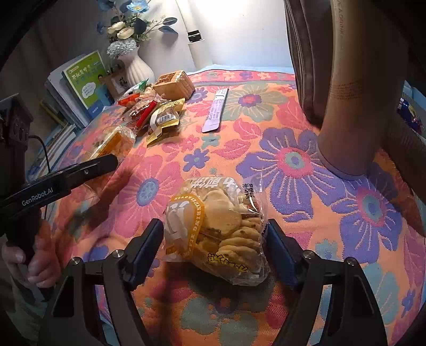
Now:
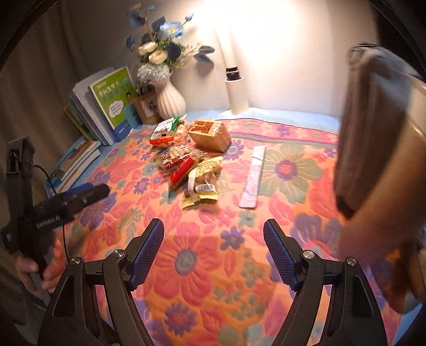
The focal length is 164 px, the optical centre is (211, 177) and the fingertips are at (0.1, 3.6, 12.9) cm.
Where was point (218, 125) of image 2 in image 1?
[179, 73]
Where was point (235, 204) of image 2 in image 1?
[198, 131]
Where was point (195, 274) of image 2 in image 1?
[157, 201]
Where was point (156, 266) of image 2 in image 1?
[119, 204]
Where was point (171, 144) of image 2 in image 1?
[138, 101]
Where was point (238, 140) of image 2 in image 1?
[201, 87]
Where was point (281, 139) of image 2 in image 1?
[243, 81]
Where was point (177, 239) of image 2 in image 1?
[140, 172]
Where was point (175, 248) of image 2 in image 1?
[138, 182]
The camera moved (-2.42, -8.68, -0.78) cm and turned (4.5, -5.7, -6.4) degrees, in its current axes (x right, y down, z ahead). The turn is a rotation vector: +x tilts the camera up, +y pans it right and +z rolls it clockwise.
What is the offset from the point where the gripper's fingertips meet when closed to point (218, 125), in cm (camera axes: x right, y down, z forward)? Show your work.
Match in image 1: (179, 73)
Lens distortion: too large to triangulate
Estimated depth ~ 29.1 cm
Right of the camera ~ 1.2 cm
Down from the camera ~ -9.7 cm
Offset = (right, down, depth) - fingertips = (1.2, -9.7, 29.1) - (0.1, 3.6, 12.9) = (1.1, -13.3, 16.2) cm
Would the fingertips close on that exact spot? no
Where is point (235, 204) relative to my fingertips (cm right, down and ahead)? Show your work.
Match in image 1: (198, 131)
Lens distortion: small
With the camera's turn undone = (198, 131) rotated by (-4.5, 5.7, 6.4) degrees = (219, 144)
Shift in y = 144 - 204 = -60 px
Pixels from centre = 144 - 177 = -33 px
Depth = (focal length * move down - pixels from centre * move ahead) / shift = (164 * (-8.68) - (-33) * (-0.78)) / (-60) = (-1423.52 - 25.74) / (-60) = -1449.26 / (-60) = 24.2 cm
Right of the camera = (x - centre x) * depth / focal length = (235 - 211) * 24.2 / 164 = 3.5 cm
Down from the camera = (y - centre y) * depth / focal length = (204 - 177) * 24.2 / 164 = 4.0 cm
Offset = (right, down, depth) - fingertips = (3.5, 4.0, 24.2) - (0.1, 3.6, 12.9) = (3.4, 0.4, 11.3) cm
Would the fingertips close on that exact spot? no
